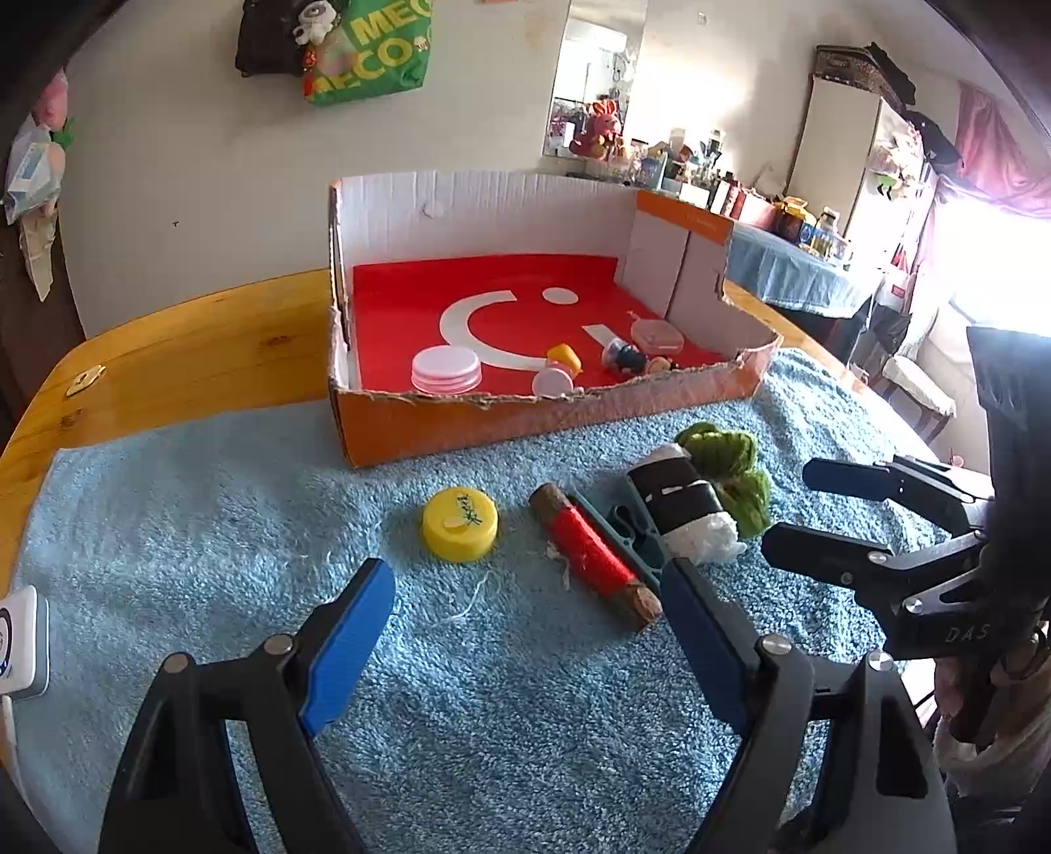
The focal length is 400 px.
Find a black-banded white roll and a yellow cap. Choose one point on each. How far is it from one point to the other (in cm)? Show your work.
Black-banded white roll: pixel (680, 506), depth ≈ 16.1 cm
Yellow cap: pixel (460, 524), depth ≈ 14.8 cm
Gap across the image ≈ 9.0 cm
Depth gap = 16.1 - 14.8 = 1.3 cm
Total distance = √(gap across the image² + depth gap²) = √(9.0² + 1.3²) = 9.1 cm
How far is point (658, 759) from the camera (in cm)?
10.3
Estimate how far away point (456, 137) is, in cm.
92.8
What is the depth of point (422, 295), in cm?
30.8
